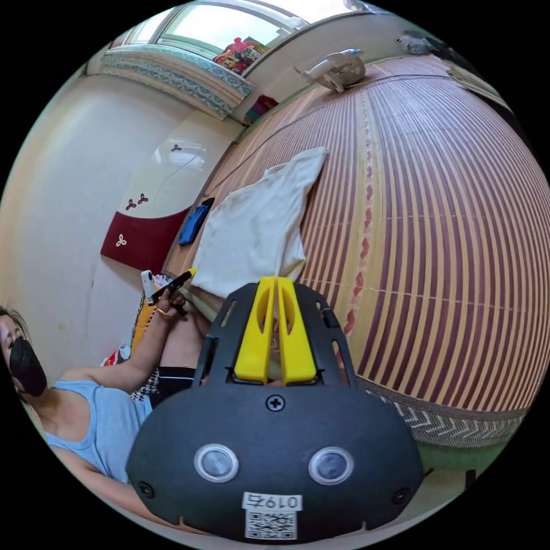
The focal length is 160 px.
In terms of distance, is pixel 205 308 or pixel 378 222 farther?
pixel 205 308

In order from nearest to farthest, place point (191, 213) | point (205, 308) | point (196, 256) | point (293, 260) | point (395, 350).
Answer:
1. point (395, 350)
2. point (293, 260)
3. point (205, 308)
4. point (196, 256)
5. point (191, 213)

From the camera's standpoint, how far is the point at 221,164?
1788mm

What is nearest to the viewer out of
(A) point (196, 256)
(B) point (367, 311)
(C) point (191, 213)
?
(B) point (367, 311)

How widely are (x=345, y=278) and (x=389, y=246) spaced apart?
0.08 metres

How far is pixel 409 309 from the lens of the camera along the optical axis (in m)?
0.15

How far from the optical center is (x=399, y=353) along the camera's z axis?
0.473 ft

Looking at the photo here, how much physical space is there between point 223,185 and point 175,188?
84.9cm

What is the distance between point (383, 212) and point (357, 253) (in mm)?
83

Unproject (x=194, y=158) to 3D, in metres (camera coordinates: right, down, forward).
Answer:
(-1.063, -1.594, 1.605)

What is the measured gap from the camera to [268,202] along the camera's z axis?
46.4 cm

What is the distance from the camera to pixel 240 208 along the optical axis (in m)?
0.62

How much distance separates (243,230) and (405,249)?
48.4 cm

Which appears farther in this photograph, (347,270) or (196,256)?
(196,256)

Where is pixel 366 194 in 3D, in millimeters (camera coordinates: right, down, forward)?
(166, -154, 240)

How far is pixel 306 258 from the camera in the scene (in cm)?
30.7

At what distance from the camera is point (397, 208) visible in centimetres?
19.1

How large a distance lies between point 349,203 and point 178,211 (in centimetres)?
195.4

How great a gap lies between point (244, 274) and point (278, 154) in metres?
0.56

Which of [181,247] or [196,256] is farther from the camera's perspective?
[181,247]

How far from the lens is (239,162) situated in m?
1.16

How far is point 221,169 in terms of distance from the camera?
1658 millimetres

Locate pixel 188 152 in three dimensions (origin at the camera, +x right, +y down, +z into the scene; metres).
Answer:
(-1.153, -1.679, 1.548)
